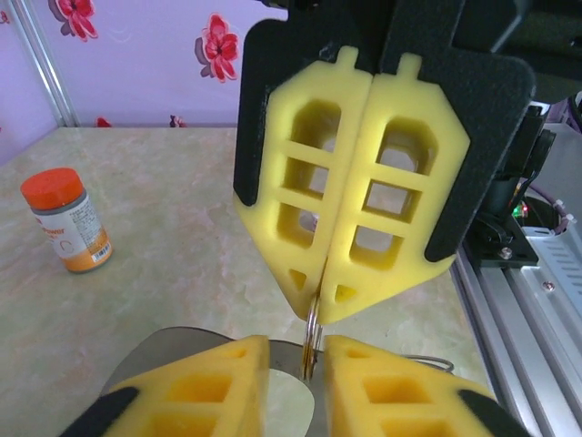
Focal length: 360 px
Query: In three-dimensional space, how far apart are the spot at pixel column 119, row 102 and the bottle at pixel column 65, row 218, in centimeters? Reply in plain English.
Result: It's about 49.8 cm.
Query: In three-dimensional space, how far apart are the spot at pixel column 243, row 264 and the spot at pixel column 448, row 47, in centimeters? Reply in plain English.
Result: It's about 36.3 cm.
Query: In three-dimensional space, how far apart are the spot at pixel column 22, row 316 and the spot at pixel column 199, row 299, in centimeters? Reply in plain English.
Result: It's about 17.8 cm.
